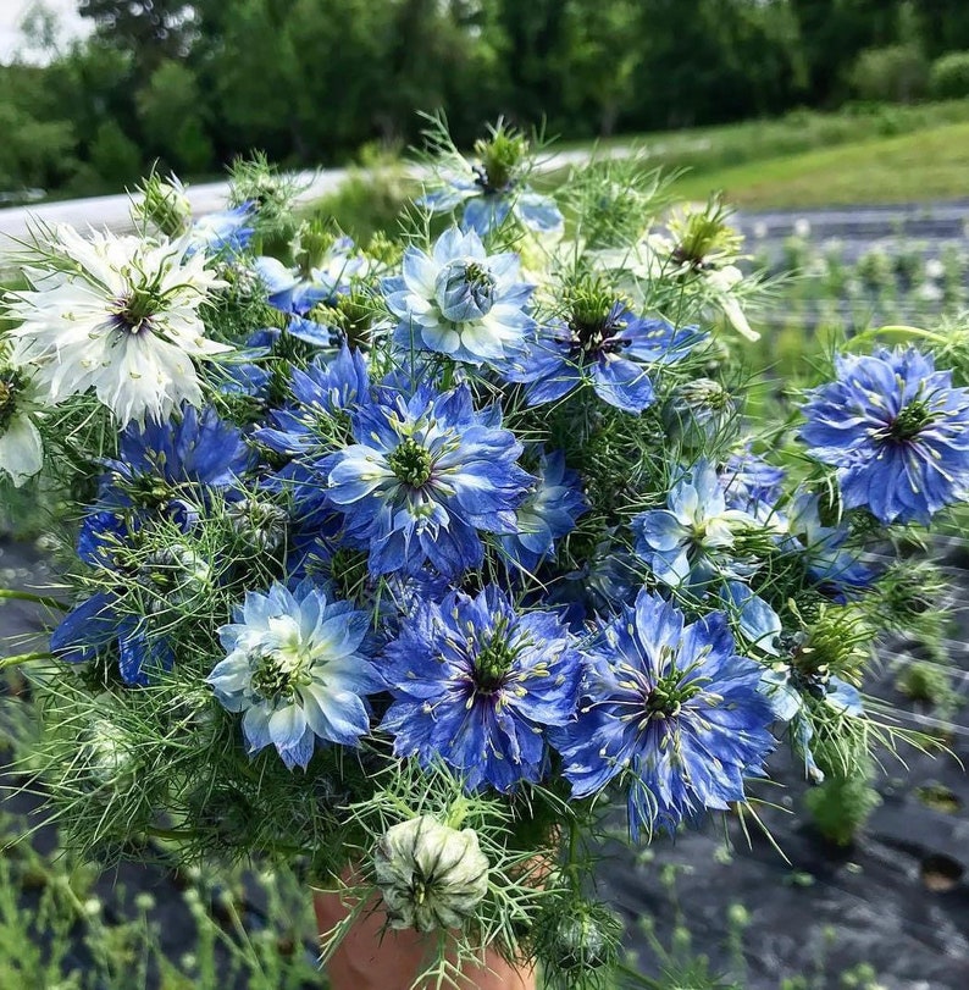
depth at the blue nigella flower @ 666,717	27 centimetres
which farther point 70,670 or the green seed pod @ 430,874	Point 70,670
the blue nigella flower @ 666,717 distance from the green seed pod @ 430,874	5 centimetres
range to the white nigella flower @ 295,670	26 centimetres
